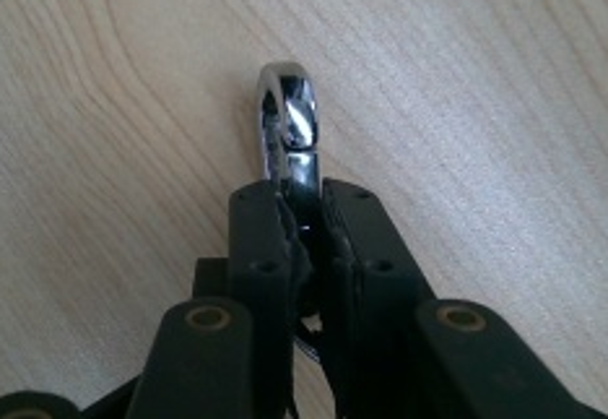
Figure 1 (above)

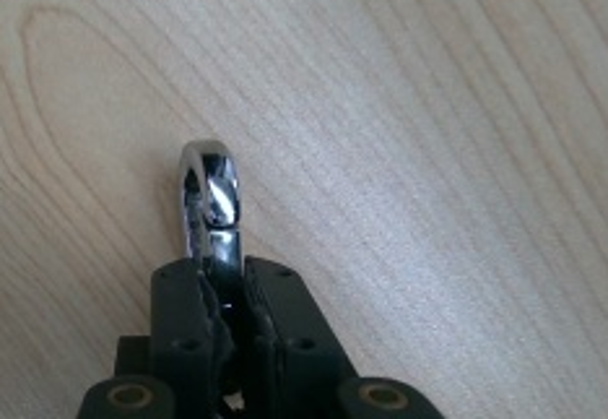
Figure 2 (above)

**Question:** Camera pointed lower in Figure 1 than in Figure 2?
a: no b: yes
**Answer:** b

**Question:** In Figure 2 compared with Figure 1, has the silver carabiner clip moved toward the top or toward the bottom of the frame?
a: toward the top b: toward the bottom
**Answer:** b

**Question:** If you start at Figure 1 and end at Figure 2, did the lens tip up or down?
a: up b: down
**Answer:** a

